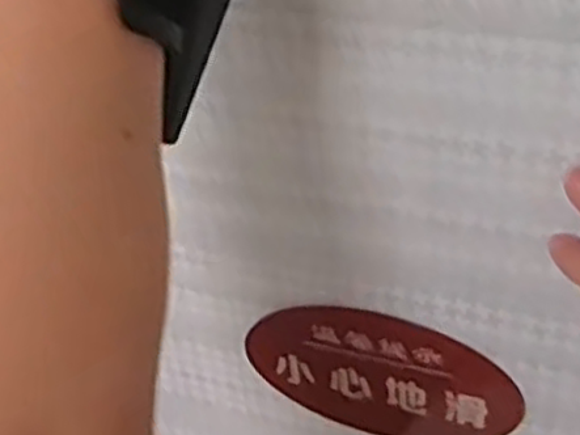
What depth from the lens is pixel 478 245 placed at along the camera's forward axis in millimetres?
389

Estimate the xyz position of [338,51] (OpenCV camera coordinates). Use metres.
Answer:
(0.020, -0.066, 0.365)

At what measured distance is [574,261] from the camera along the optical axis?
34.8cm

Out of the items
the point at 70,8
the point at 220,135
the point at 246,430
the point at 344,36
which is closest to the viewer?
the point at 70,8

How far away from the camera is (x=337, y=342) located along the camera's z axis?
453mm

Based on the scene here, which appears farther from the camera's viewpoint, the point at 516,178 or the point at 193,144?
the point at 193,144

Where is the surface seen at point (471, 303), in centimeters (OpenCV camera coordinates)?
(8.3, 3.9, 40.9)

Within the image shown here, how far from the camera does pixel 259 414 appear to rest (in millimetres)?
519

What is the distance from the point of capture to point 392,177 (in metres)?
0.389

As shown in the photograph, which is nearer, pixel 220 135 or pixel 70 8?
pixel 70 8

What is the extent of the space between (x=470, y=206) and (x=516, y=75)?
6.4cm

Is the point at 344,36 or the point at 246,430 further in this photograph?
the point at 246,430

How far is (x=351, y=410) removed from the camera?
1.567ft

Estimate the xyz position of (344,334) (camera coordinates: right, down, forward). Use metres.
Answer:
(0.027, 0.058, 0.449)

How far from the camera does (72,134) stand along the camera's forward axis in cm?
23.9

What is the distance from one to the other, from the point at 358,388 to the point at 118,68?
0.874 feet

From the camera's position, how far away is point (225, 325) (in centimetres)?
48.6

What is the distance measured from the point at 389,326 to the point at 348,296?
2.5 cm

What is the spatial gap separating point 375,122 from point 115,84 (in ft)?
0.502

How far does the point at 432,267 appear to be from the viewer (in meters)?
0.406

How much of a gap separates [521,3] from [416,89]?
0.055m

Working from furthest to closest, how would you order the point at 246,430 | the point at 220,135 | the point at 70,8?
the point at 246,430 → the point at 220,135 → the point at 70,8

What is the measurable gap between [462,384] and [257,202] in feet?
0.436
